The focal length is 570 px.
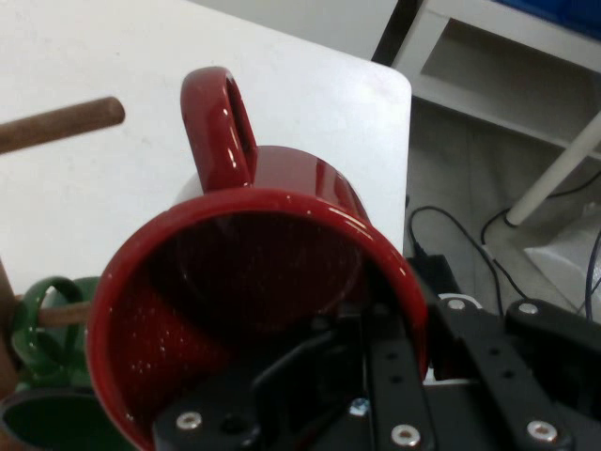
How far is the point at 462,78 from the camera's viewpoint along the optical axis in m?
1.225

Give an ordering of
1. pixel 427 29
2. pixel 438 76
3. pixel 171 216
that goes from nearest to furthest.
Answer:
pixel 171 216
pixel 427 29
pixel 438 76

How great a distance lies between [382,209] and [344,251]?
0.353 metres

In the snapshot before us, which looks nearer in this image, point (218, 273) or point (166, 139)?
point (218, 273)

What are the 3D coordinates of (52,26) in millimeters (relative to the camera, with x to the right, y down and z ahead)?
(-247, -197, 569)

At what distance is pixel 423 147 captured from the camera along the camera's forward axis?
4.452 ft

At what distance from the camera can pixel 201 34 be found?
624 mm

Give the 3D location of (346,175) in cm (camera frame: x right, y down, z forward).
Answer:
(4.6, -5.0, 56.9)

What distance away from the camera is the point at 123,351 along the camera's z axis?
0.539 ft

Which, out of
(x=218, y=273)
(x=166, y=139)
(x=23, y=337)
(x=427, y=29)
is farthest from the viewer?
(x=427, y=29)

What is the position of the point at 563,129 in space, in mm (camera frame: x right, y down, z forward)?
(564, -205, 1230)

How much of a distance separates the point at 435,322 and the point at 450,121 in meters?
1.355

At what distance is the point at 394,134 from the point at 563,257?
0.725 meters

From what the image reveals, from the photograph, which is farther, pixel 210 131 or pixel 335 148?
pixel 335 148

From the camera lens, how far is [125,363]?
0.164 meters

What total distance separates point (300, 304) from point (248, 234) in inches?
1.40

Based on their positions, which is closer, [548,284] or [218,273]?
[218,273]

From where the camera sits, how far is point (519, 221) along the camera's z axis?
1260 mm

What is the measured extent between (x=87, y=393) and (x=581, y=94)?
1.351 metres

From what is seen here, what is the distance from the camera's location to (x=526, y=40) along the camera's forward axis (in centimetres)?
101.6

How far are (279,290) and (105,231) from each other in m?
0.287

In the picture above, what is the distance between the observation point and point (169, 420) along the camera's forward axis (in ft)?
0.356

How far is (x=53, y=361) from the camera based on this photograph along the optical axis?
0.885ft
